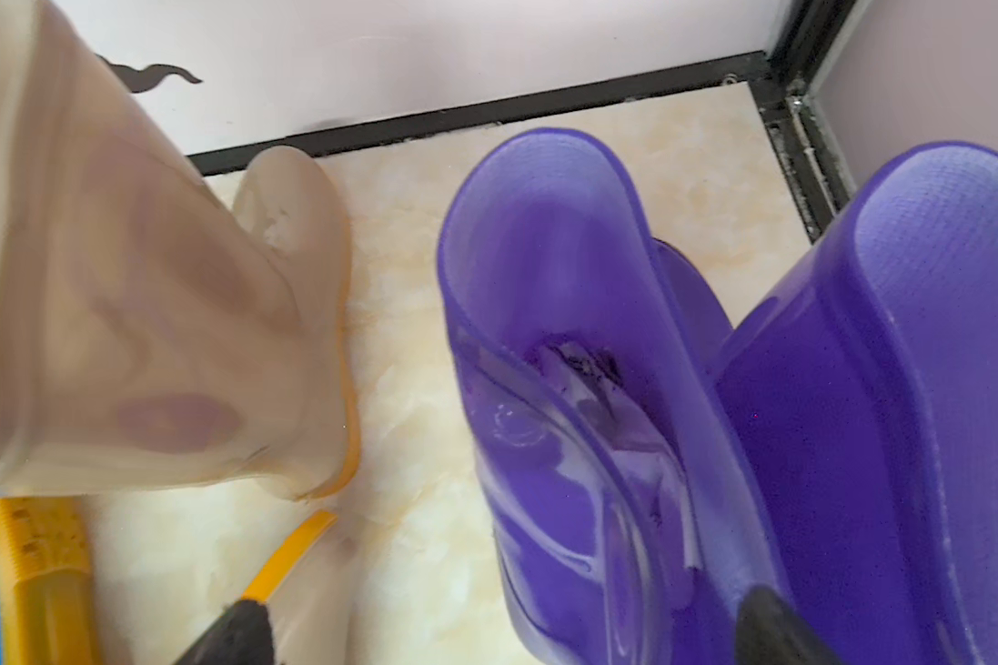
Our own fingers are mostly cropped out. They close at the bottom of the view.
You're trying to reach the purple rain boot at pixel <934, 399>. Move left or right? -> Going by the photo, right.
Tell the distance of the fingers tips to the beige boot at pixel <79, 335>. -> About 153 mm straight-line.
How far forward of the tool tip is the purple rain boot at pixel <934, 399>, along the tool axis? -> 47 mm along the approach axis.
